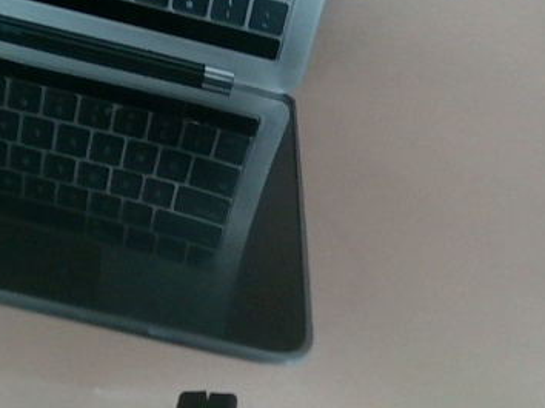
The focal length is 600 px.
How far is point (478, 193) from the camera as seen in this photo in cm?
34.2

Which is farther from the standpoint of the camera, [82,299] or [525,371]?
[525,371]

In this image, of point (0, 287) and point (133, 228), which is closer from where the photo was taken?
point (0, 287)

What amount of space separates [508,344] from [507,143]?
0.490 feet

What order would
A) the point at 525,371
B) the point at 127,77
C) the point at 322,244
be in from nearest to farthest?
the point at 127,77
the point at 322,244
the point at 525,371

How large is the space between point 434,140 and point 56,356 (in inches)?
11.75

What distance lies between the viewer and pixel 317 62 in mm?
306

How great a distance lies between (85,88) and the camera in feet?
0.96

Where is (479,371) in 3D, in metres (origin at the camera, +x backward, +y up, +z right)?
(-0.415, -0.116, 0.143)

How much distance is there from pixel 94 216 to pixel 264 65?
4.71 inches

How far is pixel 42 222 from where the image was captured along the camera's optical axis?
0.22 m

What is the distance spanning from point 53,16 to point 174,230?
13.7 cm

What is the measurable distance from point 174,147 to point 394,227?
0.15 m

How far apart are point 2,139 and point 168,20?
3.83 inches

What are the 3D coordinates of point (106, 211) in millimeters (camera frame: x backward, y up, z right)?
(-235, -3, -66)

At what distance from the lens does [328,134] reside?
12.86 inches

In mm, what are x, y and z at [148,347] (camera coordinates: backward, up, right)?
(-413, -100, -87)

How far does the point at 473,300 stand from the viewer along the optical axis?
38.3 centimetres

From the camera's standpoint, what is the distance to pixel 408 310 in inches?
15.29

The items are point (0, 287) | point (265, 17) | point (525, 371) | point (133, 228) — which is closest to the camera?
point (0, 287)

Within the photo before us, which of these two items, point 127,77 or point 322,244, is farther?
point 322,244

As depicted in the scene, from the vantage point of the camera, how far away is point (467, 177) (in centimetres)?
33.8

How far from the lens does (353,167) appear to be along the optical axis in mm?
336
